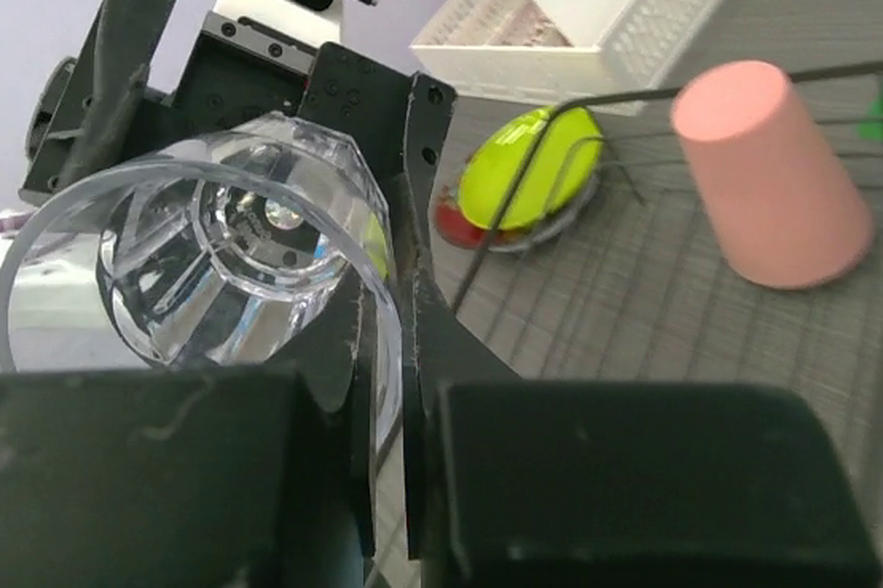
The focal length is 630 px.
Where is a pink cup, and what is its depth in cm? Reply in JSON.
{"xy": [791, 219], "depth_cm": 35.0}
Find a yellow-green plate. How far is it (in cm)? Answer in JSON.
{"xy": [486, 179], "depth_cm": 62.3}
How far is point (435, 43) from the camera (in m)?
0.832
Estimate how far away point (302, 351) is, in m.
0.091
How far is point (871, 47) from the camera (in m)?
0.486
